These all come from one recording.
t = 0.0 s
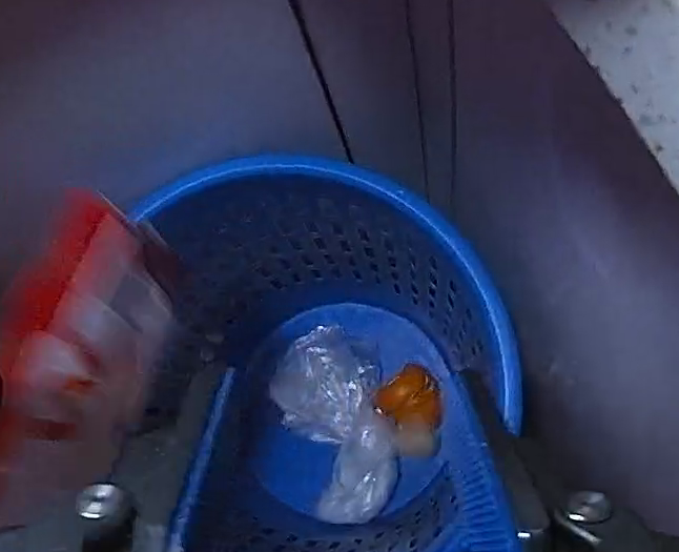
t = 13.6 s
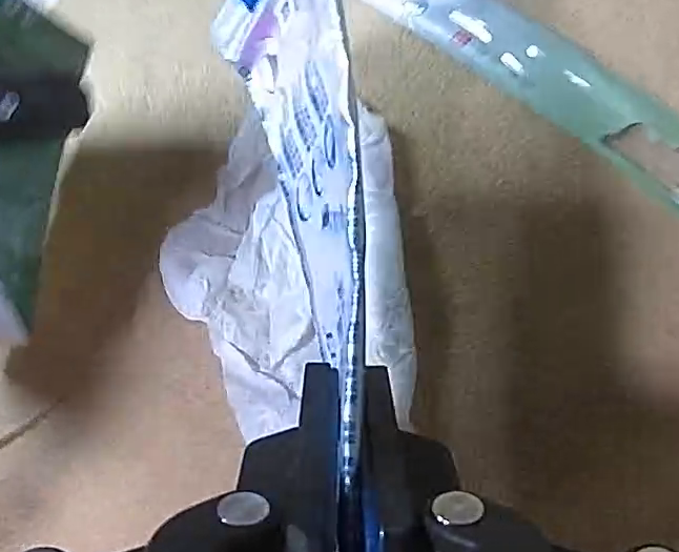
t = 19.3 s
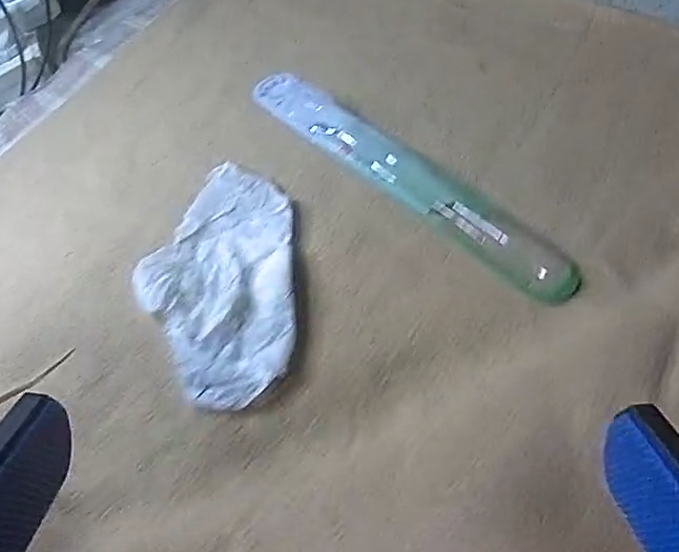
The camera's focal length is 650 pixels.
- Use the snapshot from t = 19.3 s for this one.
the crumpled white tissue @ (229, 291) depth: 0.280 metres.
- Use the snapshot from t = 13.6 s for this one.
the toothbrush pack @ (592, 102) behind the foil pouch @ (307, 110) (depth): 0.057 metres.
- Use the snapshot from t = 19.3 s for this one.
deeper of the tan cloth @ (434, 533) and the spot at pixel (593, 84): The spot at pixel (593, 84).
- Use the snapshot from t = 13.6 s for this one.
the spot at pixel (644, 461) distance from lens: 0.141 metres.
